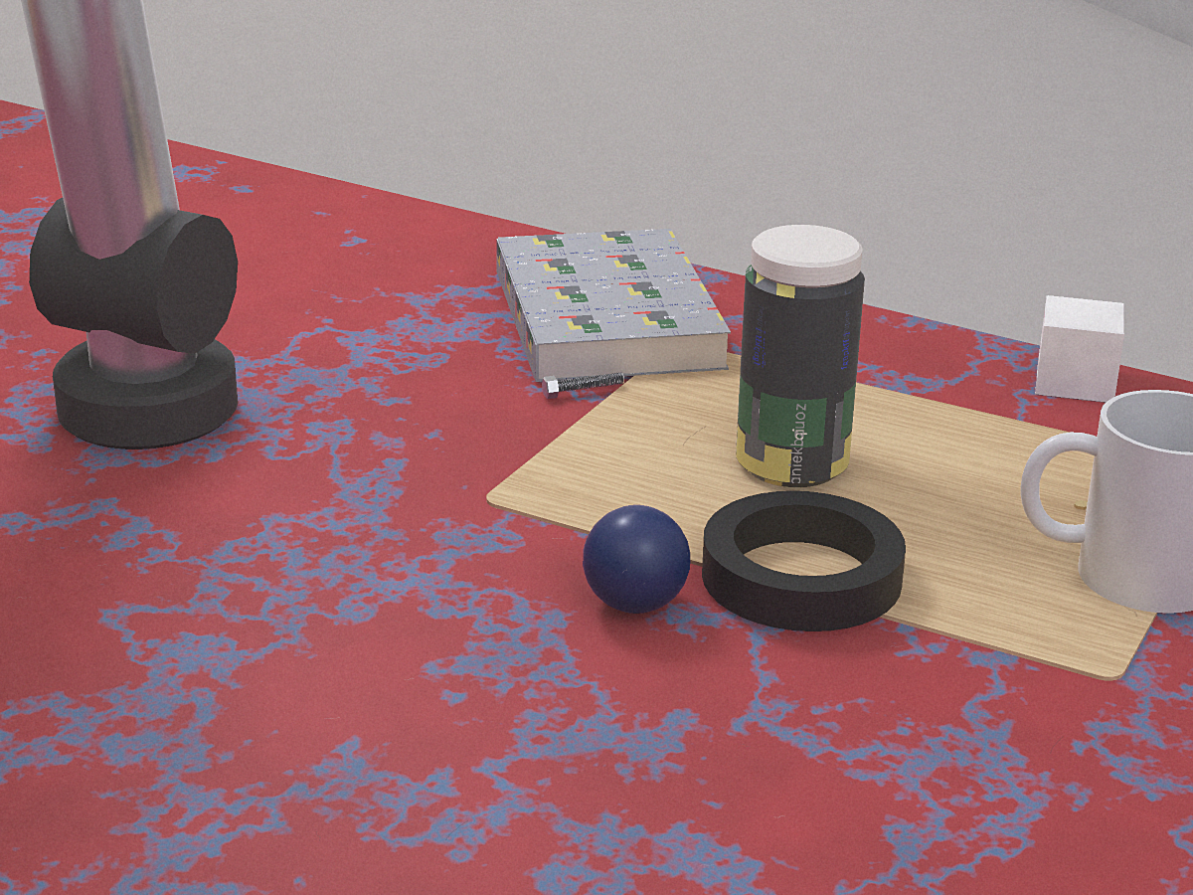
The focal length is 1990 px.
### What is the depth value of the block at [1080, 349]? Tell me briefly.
Seen from the camera, the block at [1080, 349] lies at a depth of 127 cm.

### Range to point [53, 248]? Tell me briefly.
The distance between the lens and point [53, 248] is 118 cm.

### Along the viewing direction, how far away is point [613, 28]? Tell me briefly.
In this image, the depth of point [613, 28] is roughly 514 cm.

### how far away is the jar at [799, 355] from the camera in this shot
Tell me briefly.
Looking through the camera, the jar at [799, 355] is about 112 cm away.

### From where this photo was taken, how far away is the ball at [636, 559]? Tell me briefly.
In this image, the depth of the ball at [636, 559] is roughly 101 cm.

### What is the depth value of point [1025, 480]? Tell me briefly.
Measured from the camera, point [1025, 480] is 107 cm away.

